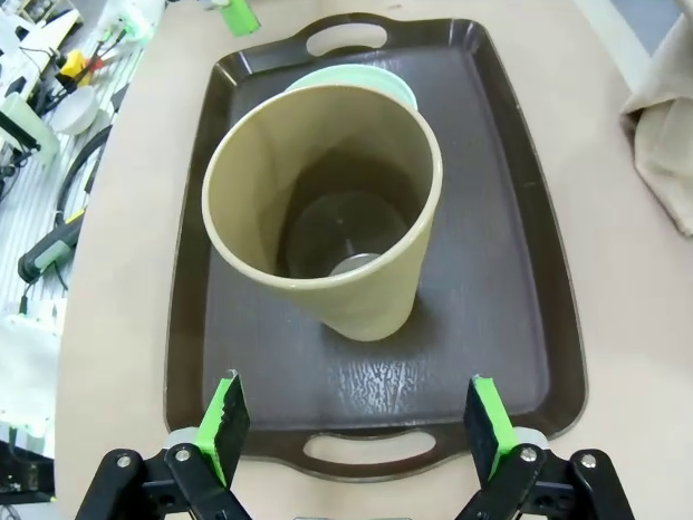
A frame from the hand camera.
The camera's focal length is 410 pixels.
Prompt: Work out how far point (37, 195) is from the camera's viewpoint. Give it in meters. Just the number.
Response: 0.631

Prompt: Work out how far point (250, 350) is from the camera's viewpoint. Give it in meters. Just the number.
Response: 0.288

Prompt: Work out how far point (468, 71) is from the camera's viewpoint. Give it in meters. Just the number.
Response: 0.352

